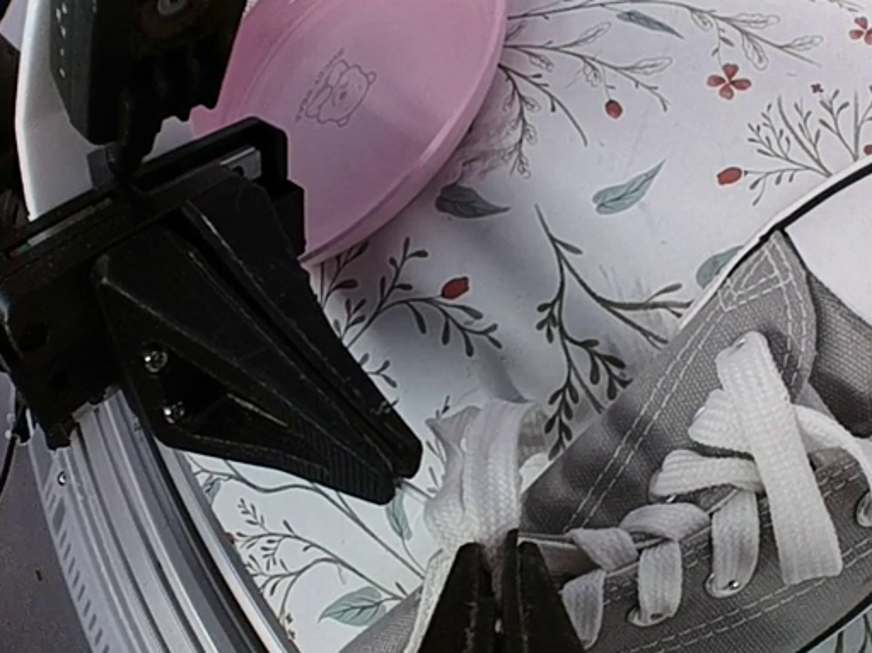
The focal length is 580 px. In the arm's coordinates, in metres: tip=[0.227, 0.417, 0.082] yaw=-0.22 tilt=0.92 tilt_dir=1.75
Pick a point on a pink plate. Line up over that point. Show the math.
Pink plate: pixel (366, 53)
Going straight down, the gripper lands at: (562, 546)
Gap right in the picture ≈ -0.099 m
Gap up in the picture ≈ 0.208 m
Picture right, in the arm's axes = (cos(yaw), sin(yaw)) = (cos(-0.22), sin(-0.22)) = (0.976, -0.218)
Picture up, in the arm's axes = (-sin(yaw), cos(yaw)) = (0.218, 0.976)
Move = gap right × picture right + gap up × picture up = -0.099 × (0.976, -0.218) + 0.208 × (0.218, 0.976) = (-0.051, 0.225) m
Target = tip + move = (0.227, 0.417) + (-0.051, 0.225) = (0.176, 0.642) m
Distance to move = √((-0.051)² + 0.225²) = 0.231 m
Lined up to begin with (within 0.02 m)? 0.231 ≥ 0.02, so no
